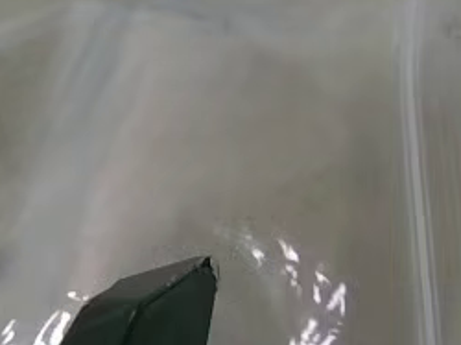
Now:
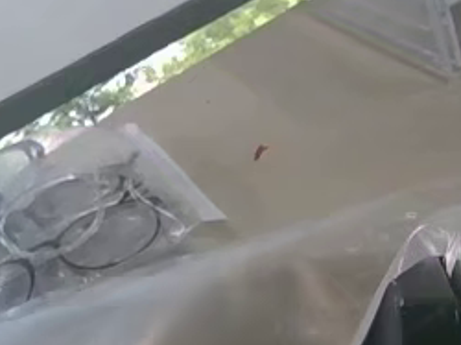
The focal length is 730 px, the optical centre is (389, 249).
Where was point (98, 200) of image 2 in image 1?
out of view
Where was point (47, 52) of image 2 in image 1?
out of view
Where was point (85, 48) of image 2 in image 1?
out of view
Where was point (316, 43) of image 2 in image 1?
out of view
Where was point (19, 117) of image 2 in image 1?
out of view
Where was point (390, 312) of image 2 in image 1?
on the gripper
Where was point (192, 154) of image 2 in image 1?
out of view
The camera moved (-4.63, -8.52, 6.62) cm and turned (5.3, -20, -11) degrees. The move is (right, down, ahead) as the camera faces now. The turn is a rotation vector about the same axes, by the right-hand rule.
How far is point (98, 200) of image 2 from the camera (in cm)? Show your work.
In image 1: out of view, so can't triangulate
Depth by eye ≈ 38.6 cm
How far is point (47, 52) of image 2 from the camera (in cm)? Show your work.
In image 1: out of view, so can't triangulate
Depth by eye ≈ 68.1 cm
